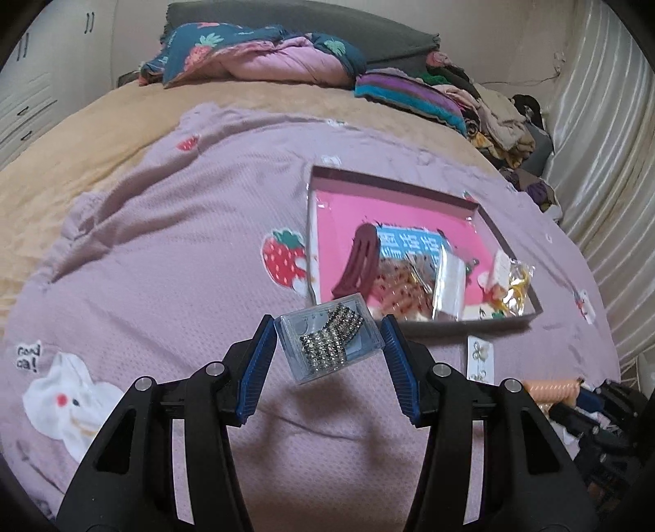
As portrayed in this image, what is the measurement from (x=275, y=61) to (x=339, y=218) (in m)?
1.02

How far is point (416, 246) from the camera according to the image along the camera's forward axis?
0.31 m

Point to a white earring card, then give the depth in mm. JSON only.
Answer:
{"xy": [481, 358], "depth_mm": 200}

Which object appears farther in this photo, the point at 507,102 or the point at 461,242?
the point at 507,102

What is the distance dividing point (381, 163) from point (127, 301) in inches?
17.87

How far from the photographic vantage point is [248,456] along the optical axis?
12.6 cm

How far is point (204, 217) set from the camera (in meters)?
0.26

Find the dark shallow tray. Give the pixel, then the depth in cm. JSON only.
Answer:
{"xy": [430, 323], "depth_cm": 19.5}

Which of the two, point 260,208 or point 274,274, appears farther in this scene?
point 260,208

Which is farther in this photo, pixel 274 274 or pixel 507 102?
pixel 507 102

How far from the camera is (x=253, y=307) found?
0.21 metres

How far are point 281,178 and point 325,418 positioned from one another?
0.29 m

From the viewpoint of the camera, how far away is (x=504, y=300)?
0.26 m

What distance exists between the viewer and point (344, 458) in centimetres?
13.8

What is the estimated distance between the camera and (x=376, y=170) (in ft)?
1.37

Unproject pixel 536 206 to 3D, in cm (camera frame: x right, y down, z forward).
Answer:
(68.4, -17.7, 60.0)

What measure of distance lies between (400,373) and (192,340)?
0.524 ft

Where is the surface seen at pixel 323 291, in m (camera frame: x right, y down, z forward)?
(-0.004, 0.029, 0.237)

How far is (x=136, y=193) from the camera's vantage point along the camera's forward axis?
0.24 m
